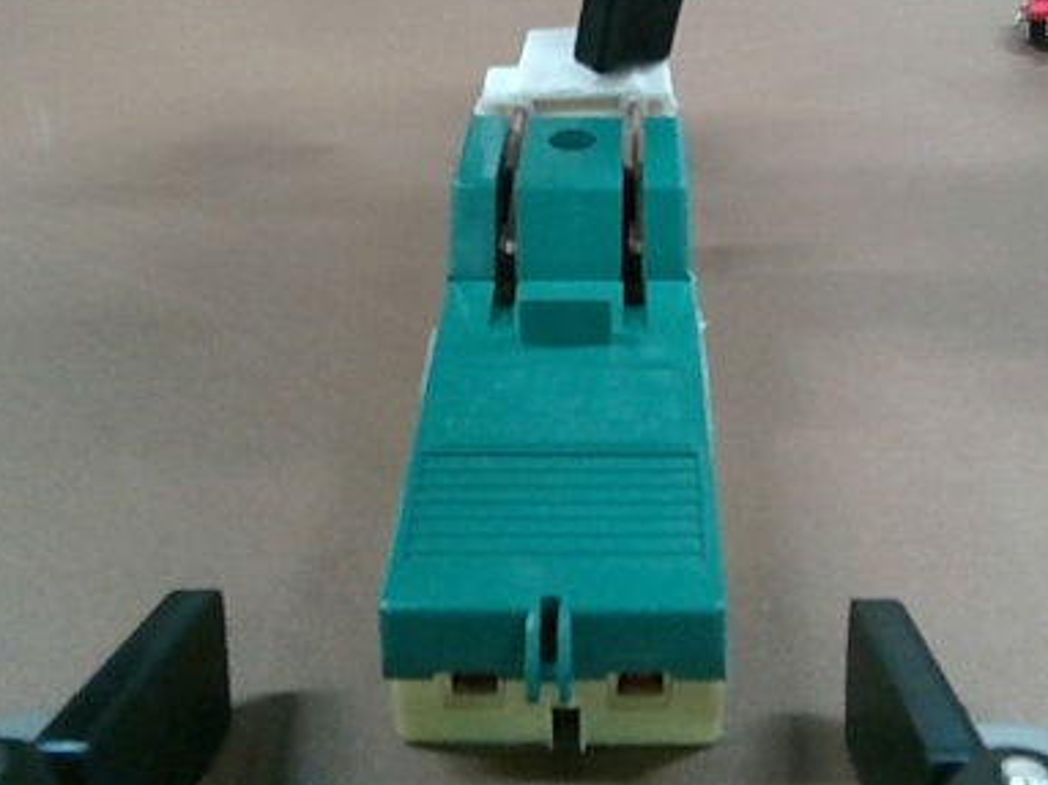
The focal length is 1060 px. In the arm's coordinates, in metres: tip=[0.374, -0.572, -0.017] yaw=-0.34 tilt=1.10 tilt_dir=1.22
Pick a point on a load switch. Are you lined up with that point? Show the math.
Load switch: at (556, 414)
Going straight down, the gripper lands at: (538, 658)
Error right in the image ≈ 0.004 m
Error up in the image ≈ 0.013 m
Image right, in the arm's axes = (cos(yaw), sin(yaw)) = (cos(-0.34), sin(-0.34)) = (0.943, -0.333)
Image up, in the arm's axes = (-sin(yaw), cos(yaw)) = (0.333, 0.943)
Move = error right × image right + error up × image up = 0.004 × (0.943, -0.333) + 0.013 × (0.333, 0.943) = (0.008, 0.011) m
New position = tip + move = (0.374, -0.572) + (0.008, 0.011) = (0.382, -0.561) m
Length of the move = √(0.008² + 0.011²) = 0.014 m
Lined up (within 0.02 m)? 0.014 < 0.02, so yes
